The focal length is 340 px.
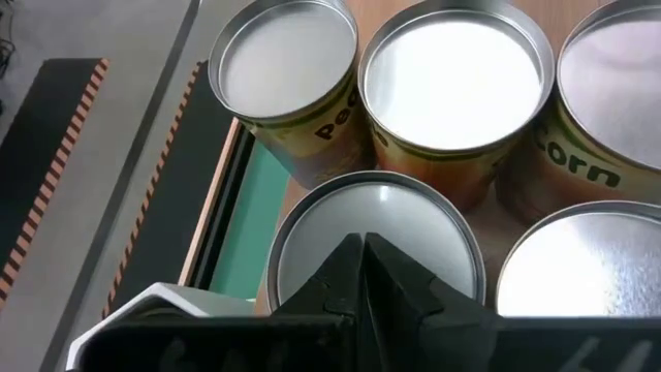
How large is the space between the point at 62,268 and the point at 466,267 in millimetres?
1870

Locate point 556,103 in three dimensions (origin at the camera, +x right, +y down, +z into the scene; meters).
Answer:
(0.073, -0.028, 0.108)

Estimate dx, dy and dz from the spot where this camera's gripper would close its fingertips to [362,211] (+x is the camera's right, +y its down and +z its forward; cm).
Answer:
(0.0, -1.1, 0.6)

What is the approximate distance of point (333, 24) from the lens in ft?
0.46

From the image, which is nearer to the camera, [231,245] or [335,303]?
[335,303]

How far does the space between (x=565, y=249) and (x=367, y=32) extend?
0.700 ft

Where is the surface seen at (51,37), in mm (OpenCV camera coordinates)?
(-1706, -914, 2000)

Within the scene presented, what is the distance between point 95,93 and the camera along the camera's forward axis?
175.6 centimetres

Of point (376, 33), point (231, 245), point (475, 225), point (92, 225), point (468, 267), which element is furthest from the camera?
point (92, 225)

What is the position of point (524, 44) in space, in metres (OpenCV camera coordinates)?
(0.067, -0.050, 0.116)

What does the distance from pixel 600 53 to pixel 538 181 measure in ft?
0.17

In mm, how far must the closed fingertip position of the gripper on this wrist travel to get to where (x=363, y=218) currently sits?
10

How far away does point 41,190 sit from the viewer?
5.330 ft

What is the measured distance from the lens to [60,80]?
72.75 inches

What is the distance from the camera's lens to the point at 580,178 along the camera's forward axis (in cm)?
11.6

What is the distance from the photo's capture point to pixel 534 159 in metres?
0.13

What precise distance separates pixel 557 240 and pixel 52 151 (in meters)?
2.20

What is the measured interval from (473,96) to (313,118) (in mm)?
60

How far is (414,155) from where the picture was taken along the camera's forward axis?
119 mm

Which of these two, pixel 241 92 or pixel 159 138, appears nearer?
pixel 241 92

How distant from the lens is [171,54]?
1728 mm

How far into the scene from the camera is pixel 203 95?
155.6 cm

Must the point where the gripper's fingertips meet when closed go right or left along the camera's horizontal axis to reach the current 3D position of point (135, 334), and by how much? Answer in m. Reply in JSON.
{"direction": "left", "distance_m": 0.031}

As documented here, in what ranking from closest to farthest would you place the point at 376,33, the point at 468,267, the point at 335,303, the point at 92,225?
the point at 335,303 < the point at 468,267 < the point at 376,33 < the point at 92,225

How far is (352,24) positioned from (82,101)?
2139 millimetres

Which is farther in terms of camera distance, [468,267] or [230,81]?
[230,81]

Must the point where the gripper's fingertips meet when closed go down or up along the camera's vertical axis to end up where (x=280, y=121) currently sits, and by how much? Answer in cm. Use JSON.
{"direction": "up", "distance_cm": 4.6}
